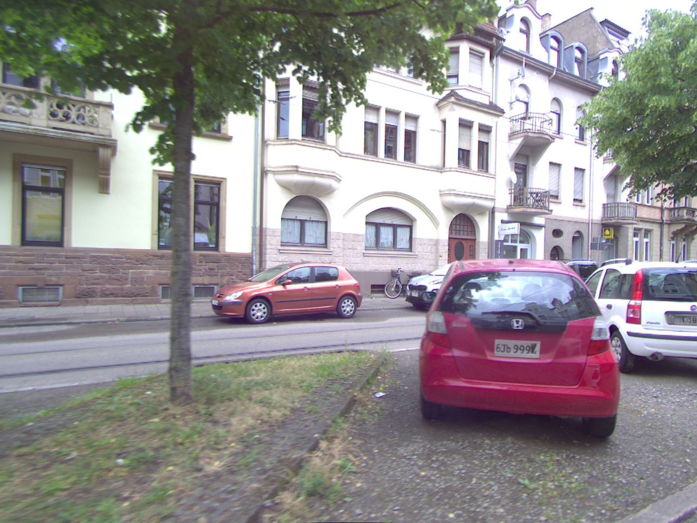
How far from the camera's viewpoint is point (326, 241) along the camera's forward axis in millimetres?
16325

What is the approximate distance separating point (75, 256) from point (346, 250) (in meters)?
8.99

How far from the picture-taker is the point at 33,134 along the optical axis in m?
11.2

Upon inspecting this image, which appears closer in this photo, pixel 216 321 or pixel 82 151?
pixel 216 321

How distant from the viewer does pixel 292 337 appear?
822 centimetres

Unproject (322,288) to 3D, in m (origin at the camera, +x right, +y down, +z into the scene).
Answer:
(-0.72, 0.70, 11.63)

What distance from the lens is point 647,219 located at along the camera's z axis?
28.4 metres

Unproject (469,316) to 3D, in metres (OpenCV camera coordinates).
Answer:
(1.03, 0.44, 3.64)

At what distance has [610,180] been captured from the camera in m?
25.9

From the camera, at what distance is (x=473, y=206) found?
19.9 m

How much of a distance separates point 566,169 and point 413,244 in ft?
37.7

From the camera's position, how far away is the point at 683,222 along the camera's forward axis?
29596mm

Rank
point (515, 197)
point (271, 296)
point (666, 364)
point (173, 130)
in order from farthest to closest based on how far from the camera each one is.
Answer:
point (515, 197) → point (271, 296) → point (666, 364) → point (173, 130)

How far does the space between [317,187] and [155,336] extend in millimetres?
9029

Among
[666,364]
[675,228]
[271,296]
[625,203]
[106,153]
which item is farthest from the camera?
[675,228]

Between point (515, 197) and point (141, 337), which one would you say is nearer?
point (141, 337)

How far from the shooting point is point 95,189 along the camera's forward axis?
12632 mm

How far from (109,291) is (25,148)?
431 cm

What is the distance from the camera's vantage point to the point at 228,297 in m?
10.4

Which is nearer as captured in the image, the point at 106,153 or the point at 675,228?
the point at 106,153

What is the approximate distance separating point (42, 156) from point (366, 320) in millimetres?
10016

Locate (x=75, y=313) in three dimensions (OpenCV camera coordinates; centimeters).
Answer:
(-678, 123, 1068)

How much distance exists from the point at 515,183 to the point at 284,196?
1381 centimetres
